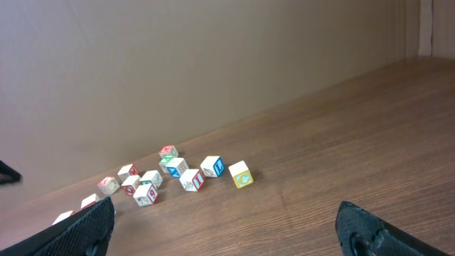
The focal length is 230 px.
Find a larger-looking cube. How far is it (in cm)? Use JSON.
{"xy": [239, 170], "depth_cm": 38.7}
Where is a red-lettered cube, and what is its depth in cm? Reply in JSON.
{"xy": [131, 183], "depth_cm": 48.5}
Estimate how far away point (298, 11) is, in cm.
54.0
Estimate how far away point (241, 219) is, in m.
0.33
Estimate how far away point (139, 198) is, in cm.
43.6
